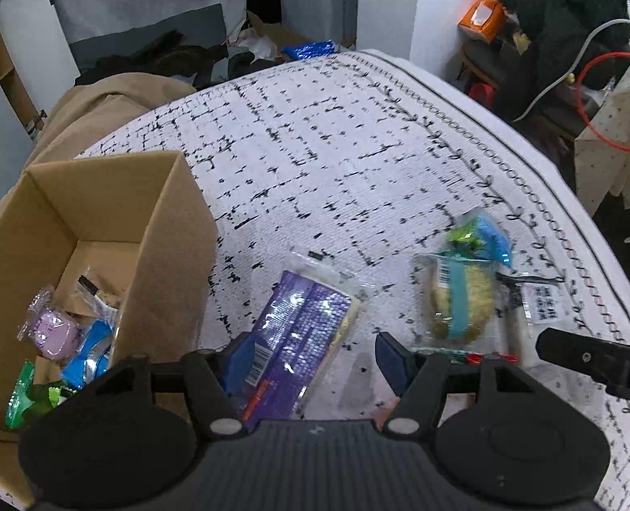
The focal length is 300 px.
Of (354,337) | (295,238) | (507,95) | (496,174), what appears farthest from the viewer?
(507,95)

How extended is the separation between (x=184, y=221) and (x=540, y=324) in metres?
0.239

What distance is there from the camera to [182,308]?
0.158m

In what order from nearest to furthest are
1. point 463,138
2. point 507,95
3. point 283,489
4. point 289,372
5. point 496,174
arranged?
point 283,489 → point 289,372 → point 496,174 → point 463,138 → point 507,95

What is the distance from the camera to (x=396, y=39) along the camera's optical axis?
655 mm

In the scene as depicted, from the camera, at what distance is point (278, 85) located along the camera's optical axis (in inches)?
13.21

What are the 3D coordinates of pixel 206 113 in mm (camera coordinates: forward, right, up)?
(322, -132, 173)

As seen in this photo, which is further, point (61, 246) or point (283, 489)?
point (61, 246)

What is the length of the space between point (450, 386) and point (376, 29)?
3.095 ft

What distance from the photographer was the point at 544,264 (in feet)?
0.682

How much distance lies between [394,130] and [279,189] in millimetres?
144

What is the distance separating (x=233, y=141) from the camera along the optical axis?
0.290 meters

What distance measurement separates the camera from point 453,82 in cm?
77.2

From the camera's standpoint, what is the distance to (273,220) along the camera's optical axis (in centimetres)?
23.5

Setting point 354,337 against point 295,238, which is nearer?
point 354,337

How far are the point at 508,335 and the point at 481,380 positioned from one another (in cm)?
14.0

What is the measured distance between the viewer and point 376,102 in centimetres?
31.8

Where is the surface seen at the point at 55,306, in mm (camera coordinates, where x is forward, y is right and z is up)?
(168, -203, -38)

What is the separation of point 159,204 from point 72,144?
49.4 cm

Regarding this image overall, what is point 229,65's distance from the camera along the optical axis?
3.537 ft

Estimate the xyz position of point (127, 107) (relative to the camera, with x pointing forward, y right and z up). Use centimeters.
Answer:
(51.6, -41.3, 33.3)

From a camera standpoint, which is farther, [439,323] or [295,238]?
[295,238]

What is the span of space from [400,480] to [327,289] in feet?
0.455
